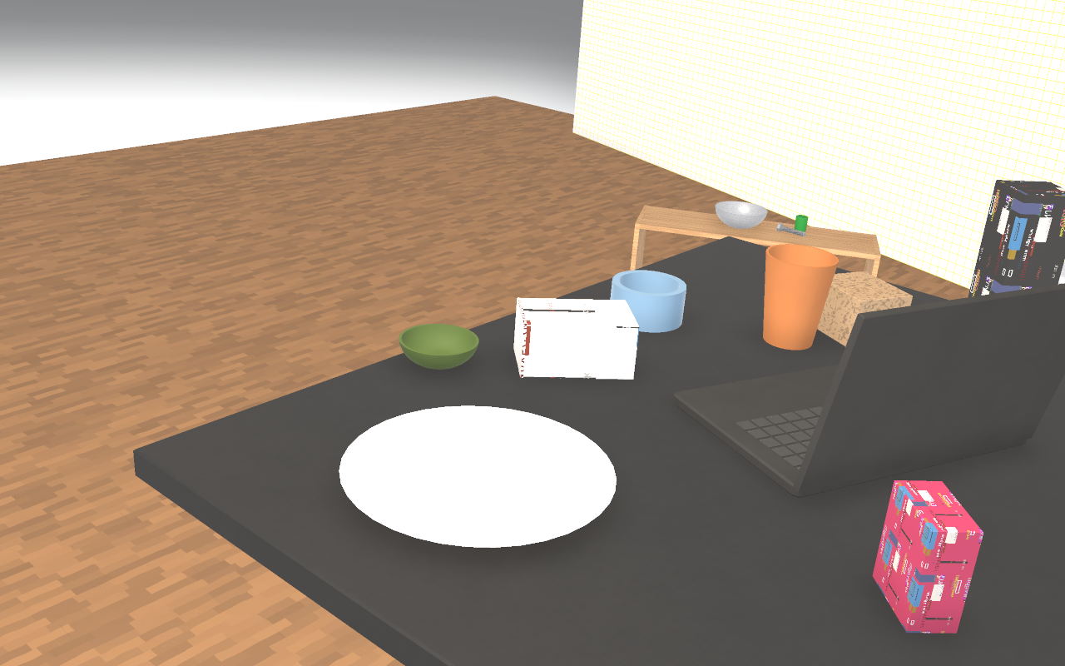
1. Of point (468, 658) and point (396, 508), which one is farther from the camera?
Point (396, 508).
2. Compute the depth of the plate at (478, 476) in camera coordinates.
38.4 inches.
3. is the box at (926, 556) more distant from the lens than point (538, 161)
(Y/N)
N.
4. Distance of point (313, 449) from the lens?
39.6 inches.
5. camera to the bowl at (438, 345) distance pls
48.4 inches.
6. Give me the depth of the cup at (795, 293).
50.0 inches.
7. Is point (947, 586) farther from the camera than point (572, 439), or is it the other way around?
Point (572, 439).
